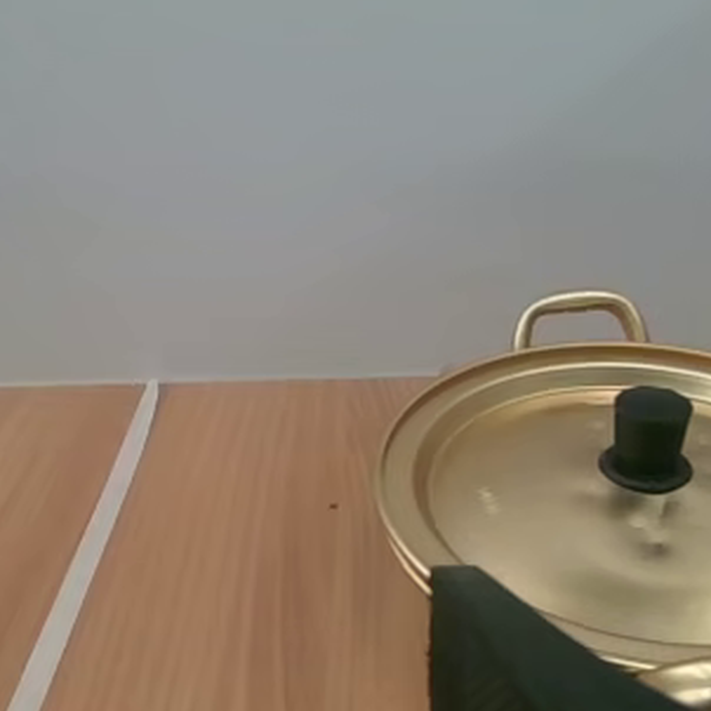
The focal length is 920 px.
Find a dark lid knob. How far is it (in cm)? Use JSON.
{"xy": [650, 415], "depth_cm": 26.8}
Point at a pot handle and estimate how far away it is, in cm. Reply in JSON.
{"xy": [589, 297], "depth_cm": 36.3}
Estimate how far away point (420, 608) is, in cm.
35.0
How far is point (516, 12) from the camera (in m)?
0.405
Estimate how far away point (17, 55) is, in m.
0.430
